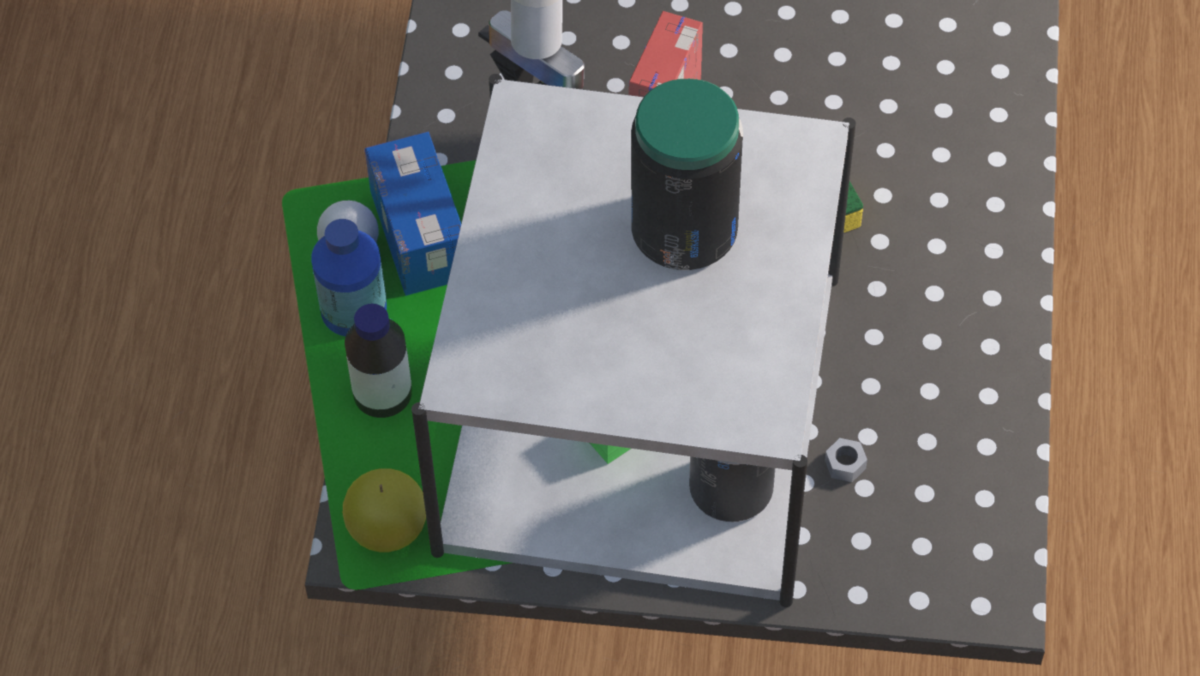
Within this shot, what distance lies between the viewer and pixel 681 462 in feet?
7.94

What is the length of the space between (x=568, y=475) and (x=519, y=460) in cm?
4.7

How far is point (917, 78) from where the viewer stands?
2.67m

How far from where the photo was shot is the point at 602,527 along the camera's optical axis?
2.38 metres

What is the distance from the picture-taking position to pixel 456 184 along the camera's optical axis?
8.543 ft

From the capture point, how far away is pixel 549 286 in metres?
2.25

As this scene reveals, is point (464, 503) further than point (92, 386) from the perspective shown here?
No

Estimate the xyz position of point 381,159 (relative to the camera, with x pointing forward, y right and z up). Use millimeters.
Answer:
(2534, -202, 164)

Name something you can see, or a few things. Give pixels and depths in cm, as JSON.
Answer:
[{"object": "box", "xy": [414, 210], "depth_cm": 250.3}, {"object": "jar", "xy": [686, 174], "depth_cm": 214.0}]

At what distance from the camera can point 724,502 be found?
7.720 feet

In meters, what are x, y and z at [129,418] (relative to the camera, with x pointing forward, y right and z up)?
(3.345, -0.574, -0.098)

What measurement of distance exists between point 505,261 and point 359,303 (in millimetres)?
251

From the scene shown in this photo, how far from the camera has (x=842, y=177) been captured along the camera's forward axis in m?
2.39

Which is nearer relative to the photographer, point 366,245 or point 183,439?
point 366,245

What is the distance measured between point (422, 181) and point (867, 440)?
1.546 ft

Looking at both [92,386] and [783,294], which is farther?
[92,386]

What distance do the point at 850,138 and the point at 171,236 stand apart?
1374 mm

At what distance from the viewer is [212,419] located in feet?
10.97
